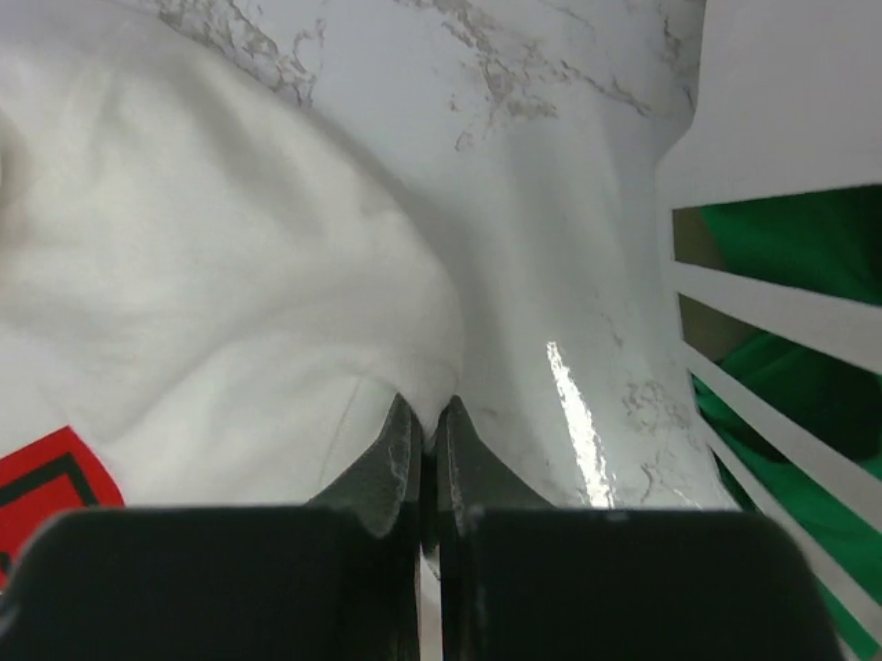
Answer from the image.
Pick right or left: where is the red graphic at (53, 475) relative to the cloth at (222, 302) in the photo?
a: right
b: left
b: left

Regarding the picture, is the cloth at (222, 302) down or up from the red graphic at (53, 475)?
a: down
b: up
b: up

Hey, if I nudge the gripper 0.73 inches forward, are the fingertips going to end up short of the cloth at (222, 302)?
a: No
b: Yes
b: Yes

